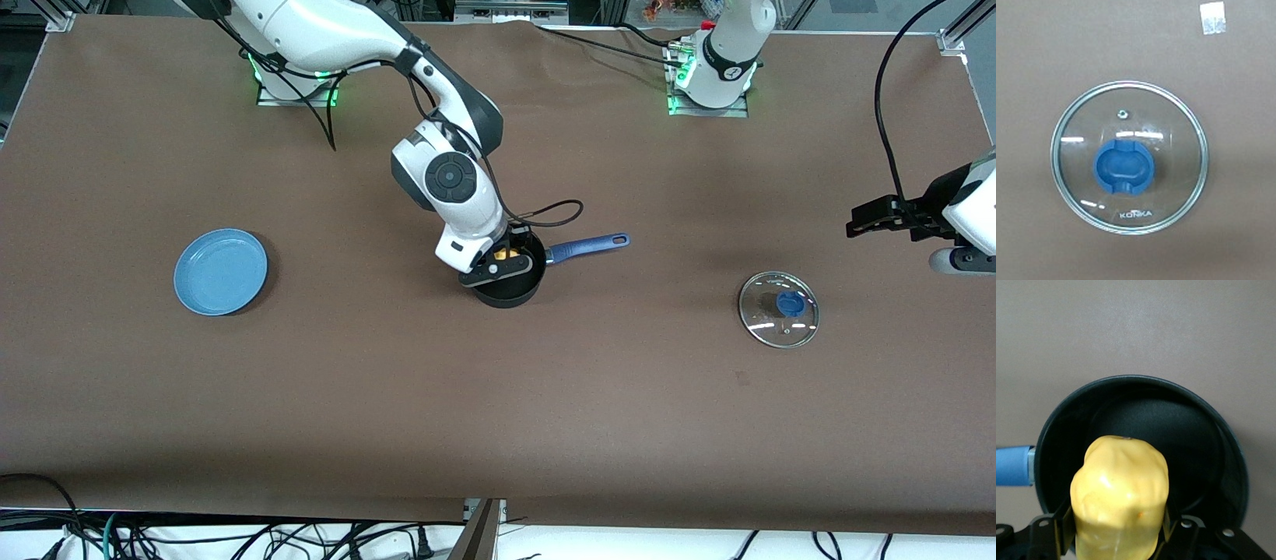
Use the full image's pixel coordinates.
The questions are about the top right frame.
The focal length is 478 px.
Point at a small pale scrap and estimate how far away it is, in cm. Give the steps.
Location: (1214, 19)
Endpoints: (1211, 2), (1215, 34)
Size in the image = √((1215 − 1211)² + (34 − 2)²) = 32 px
Physical size ≈ 3.2 cm
Depth = focal length × physical size ÷ size in the image = 478 × 3.2 ÷ 32 = 47.8 cm
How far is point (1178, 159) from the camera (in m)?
0.530
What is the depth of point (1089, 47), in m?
0.500
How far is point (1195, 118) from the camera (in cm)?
51.7
